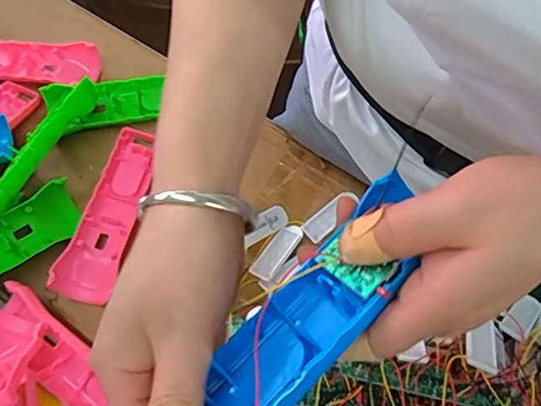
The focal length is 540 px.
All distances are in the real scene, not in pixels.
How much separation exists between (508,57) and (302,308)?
14.1cm

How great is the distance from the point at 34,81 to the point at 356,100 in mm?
335

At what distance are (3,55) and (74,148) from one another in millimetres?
138

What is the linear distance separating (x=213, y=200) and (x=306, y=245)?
0.232 m

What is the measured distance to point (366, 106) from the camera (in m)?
0.376

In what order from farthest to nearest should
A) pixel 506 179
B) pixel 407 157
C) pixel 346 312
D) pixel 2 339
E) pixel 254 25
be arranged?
pixel 2 339 → pixel 407 157 → pixel 254 25 → pixel 346 312 → pixel 506 179

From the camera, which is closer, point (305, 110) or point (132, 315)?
point (132, 315)

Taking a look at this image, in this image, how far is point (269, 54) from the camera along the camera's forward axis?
0.918ft

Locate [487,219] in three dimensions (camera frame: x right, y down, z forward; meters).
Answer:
(0.085, 0.006, 0.209)

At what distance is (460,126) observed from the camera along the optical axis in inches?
11.55

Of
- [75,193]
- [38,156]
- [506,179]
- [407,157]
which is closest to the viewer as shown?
[506,179]

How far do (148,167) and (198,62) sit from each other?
9.91 inches

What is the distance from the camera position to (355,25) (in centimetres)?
31.3

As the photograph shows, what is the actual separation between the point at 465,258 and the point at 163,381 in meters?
0.128

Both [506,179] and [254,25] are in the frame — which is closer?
[506,179]

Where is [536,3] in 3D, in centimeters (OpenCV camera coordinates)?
(8.2, -6.1, 15.7)

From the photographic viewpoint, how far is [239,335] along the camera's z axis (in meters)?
0.247

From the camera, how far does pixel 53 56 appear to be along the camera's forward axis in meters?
0.543

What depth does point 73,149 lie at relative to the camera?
1.675 feet

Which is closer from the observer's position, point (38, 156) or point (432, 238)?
point (432, 238)

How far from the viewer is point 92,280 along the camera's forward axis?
0.466 meters

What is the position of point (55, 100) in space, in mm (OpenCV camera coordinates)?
(-207, -99, 519)

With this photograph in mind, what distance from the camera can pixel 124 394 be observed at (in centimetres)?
22.8
